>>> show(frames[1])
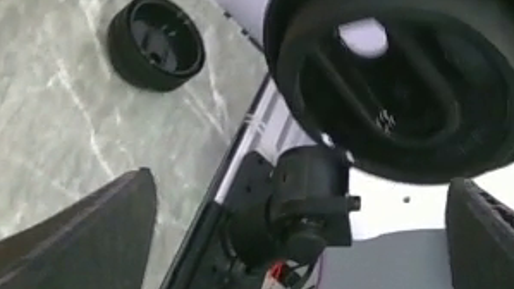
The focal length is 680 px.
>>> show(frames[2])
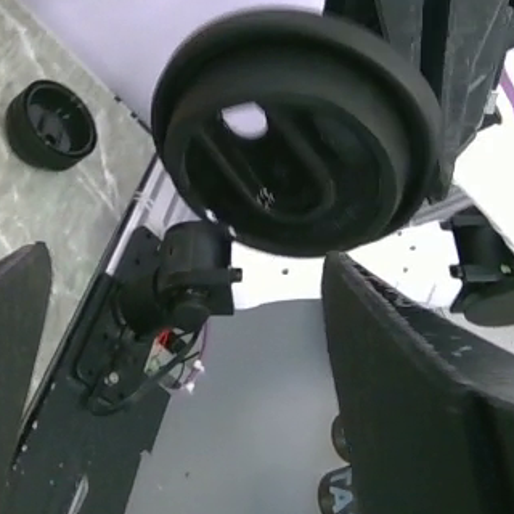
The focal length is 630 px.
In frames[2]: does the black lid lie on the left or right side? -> Left
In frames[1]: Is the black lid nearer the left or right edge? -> Left
